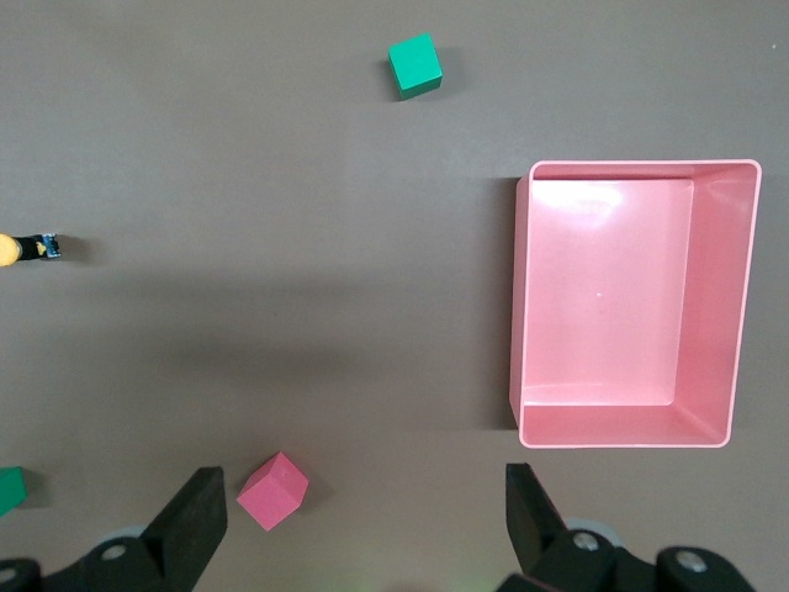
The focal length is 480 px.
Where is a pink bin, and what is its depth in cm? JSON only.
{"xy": [634, 249], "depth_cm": 60.9}
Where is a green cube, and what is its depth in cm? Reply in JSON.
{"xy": [412, 58], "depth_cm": 53.3}
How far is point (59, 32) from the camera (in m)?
0.578
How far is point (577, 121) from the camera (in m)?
0.585
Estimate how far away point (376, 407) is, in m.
0.655
